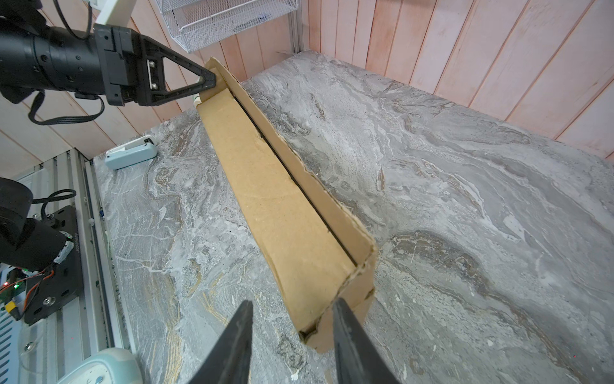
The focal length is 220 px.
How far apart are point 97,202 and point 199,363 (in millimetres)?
402

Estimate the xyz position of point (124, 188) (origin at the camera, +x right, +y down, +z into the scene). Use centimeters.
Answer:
(-34.6, 0.3, 44.6)

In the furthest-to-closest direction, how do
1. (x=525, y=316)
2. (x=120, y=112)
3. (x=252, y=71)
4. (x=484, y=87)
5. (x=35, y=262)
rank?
1. (x=252, y=71)
2. (x=120, y=112)
3. (x=484, y=87)
4. (x=35, y=262)
5. (x=525, y=316)

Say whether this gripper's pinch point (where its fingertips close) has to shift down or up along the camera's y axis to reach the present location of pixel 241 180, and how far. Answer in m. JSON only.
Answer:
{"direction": "up", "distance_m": 0.056}

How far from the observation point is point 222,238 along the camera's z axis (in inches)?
13.76

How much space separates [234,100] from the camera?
0.874 ft

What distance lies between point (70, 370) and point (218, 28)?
627 millimetres

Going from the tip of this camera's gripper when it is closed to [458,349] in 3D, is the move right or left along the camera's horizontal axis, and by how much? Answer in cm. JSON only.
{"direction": "right", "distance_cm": 18.2}

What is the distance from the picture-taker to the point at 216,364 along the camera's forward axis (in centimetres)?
6.1

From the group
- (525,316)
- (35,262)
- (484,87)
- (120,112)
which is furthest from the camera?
(120,112)

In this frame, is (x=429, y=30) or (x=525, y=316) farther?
(x=429, y=30)

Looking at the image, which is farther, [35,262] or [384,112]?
[384,112]

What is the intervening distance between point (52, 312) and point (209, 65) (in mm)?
398

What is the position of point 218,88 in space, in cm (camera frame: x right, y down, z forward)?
(-9.5, -11.9, 27.9)

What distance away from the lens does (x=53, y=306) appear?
30.8 cm

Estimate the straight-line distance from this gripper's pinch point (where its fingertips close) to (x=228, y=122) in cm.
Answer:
20.9

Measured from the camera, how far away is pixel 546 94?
0.372 meters

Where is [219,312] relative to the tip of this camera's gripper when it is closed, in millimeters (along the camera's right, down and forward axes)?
(-95, 103, 190)

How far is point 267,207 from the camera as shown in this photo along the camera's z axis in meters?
0.192

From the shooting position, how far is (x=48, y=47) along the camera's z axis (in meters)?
0.202

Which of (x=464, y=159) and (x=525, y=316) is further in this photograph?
(x=464, y=159)

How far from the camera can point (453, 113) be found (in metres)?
0.456

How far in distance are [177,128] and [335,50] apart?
1.684 feet

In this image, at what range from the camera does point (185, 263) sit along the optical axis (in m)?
0.331

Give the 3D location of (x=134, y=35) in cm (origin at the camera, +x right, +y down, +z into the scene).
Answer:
(-15.3, -13.9, 21.0)

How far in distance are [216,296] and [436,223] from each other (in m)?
0.333
